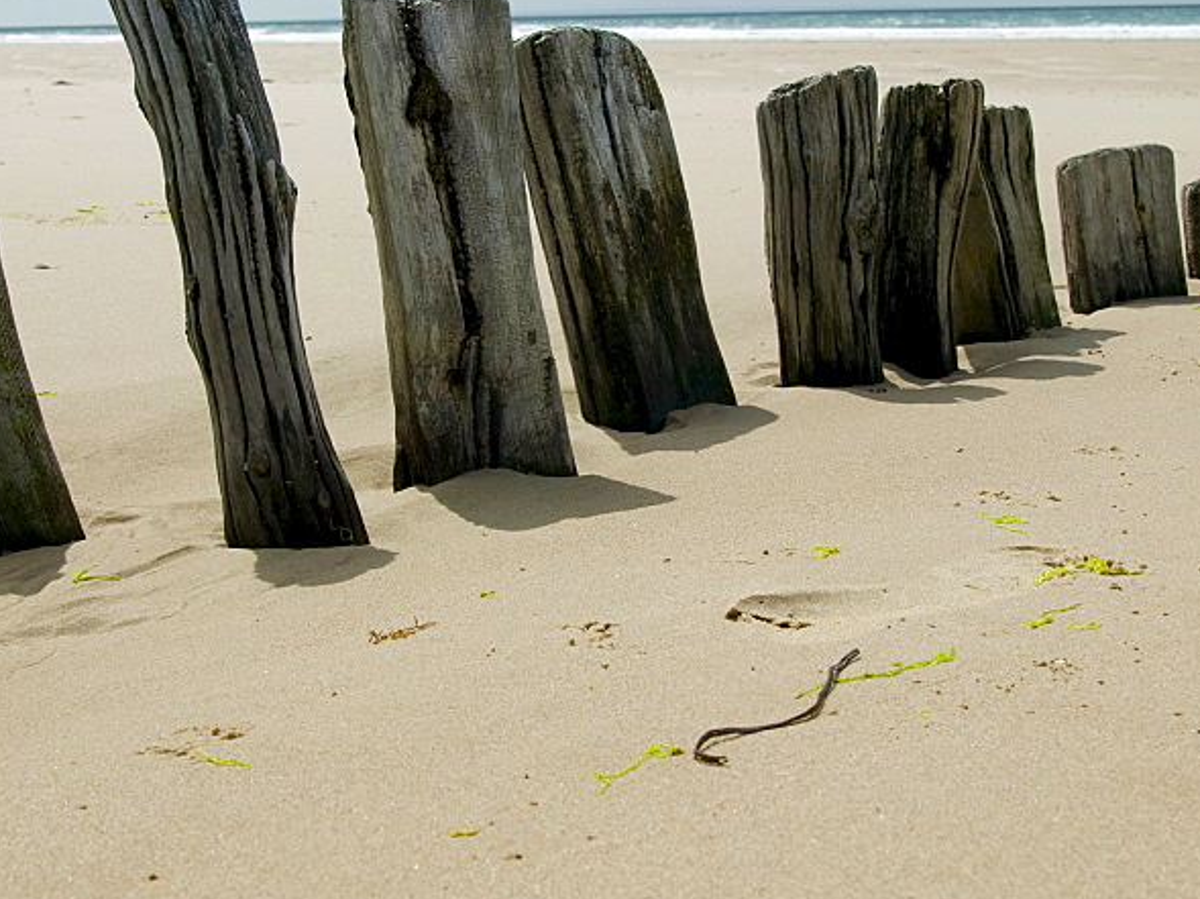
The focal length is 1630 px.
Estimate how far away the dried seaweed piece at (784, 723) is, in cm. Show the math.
Endpoints: (692, 751), (859, 657)
Real size ≈ 31.1 cm
Size in pixels = sqrt((859 - 692)^2 + (751 - 657)^2) = 192 px
Distance from the camera = focal length * real size / size in pixels = 1630 * 31.1 / 192 = 264.0 cm
